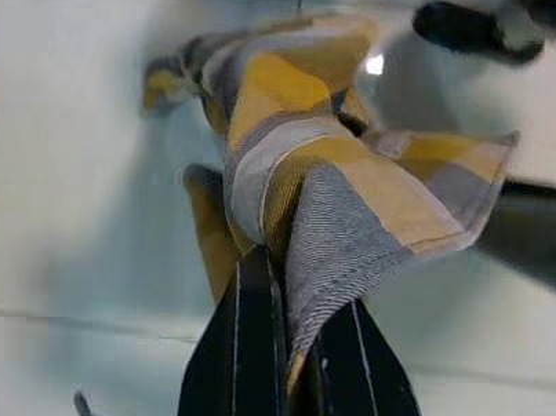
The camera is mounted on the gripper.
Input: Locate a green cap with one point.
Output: I don't see the green cap anywhere in the frame.
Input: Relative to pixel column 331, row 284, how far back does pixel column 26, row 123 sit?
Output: 0.815 metres
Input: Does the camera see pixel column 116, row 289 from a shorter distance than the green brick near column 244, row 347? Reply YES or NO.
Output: This photo doesn't show any green brick.
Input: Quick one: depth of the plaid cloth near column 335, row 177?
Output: 0.097 metres
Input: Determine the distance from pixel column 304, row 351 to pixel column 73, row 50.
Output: 0.918 metres
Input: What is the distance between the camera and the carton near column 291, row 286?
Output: I don't see a carton.
